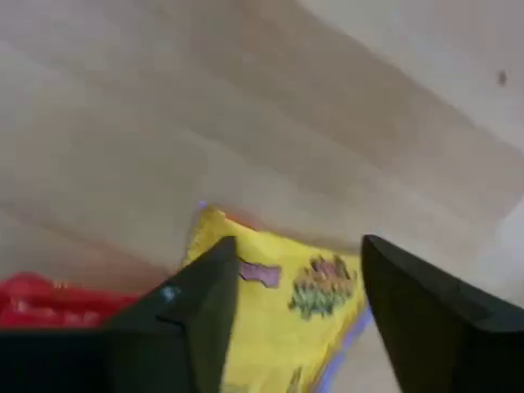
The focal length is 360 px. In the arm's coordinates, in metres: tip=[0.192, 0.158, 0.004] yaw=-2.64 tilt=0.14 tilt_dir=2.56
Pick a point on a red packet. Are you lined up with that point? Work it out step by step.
Red packet: at (32, 300)
Where the gripper would land: (304, 228)
Gap right in the picture ≈ -0.082 m
Gap up in the picture ≈ -0.008 m
Picture right, in the arm's axes = (cos(yaw), sin(yaw)) = (cos(-2.64), sin(-2.64)) = (-0.877, -0.481)
Picture up, in the arm's axes = (-sin(yaw), cos(yaw)) = (0.481, -0.877)
Move = gap right * picture right + gap up * picture up = -0.082 * (-0.877, -0.481) + (-0.008) * (0.481, -0.877) = (0.068, 0.046) m
New position = tip + move = (0.192, 0.158) + (0.068, 0.046) = (0.260, 0.204) m
Length of the move = sqrt(0.068^2 + 0.046^2) = 0.082 m
Lined up (within 0.02 m)? 0.082 >= 0.02, so no
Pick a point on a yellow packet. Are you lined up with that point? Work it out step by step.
Yellow packet: at (288, 300)
Where the gripper would land: (304, 228)
Gap right in the picture ≈ -0.006 m
Gap up in the picture ≈ -0.021 m
Picture right, in the arm's axes = (cos(yaw), sin(yaw)) = (cos(-2.64), sin(-2.64)) = (-0.877, -0.481)
Picture up, in the arm's axes = (-sin(yaw), cos(yaw)) = (0.481, -0.877)
Move = gap right * picture right + gap up * picture up = -0.006 * (-0.877, -0.481) + (-0.021) * (0.481, -0.877) = (-0.005, 0.021) m
New position = tip + move = (0.192, 0.158) + (-0.005, 0.021) = (0.187, 0.179) m
Length of the move = sqrt((-0.005)^2 + 0.021^2) = 0.022 m
Lined up (within 0.02 m)? 0.022 >= 0.02, so no
